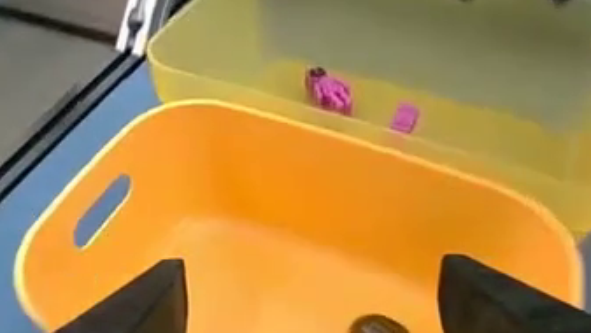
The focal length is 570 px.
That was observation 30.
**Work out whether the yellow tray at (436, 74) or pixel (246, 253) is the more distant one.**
The farther one is the yellow tray at (436, 74).

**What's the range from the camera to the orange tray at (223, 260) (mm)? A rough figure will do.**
Roughly 231 mm from the viewpoint.

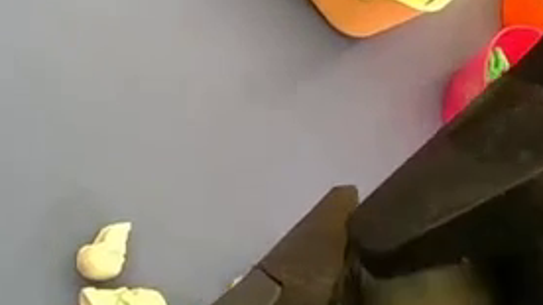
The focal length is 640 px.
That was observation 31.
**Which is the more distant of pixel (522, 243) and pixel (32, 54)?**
Pixel (32, 54) sits farther back.

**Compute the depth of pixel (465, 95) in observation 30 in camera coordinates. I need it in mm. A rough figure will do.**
The depth is 318 mm.

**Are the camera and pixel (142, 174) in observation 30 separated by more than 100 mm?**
Yep

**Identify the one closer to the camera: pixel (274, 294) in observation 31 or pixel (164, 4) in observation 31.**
It's pixel (274, 294) in observation 31.

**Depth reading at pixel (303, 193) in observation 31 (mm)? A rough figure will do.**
316 mm from the camera.

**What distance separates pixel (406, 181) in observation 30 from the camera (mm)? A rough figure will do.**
Pixel (406, 181) in observation 30 sits about 203 mm away.

